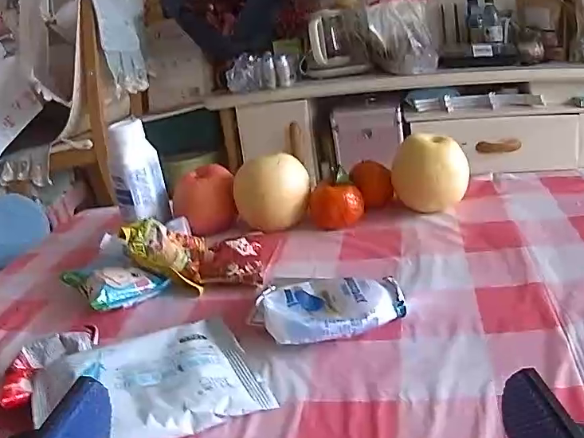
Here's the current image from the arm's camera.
From the viewpoint of this photo, the apple seen at (429, 165) is 46.3 cm away.
To grasp the apple seen at (429, 165), the gripper must open about 7.9 cm.
Measured in 3D, the distance from the blue wet-wipe pack seen at (319, 309) to the apple seen at (429, 165) is 21.6 cm.
Measured from the camera, the blue wet-wipe pack seen at (319, 309) is 32.3 cm away.
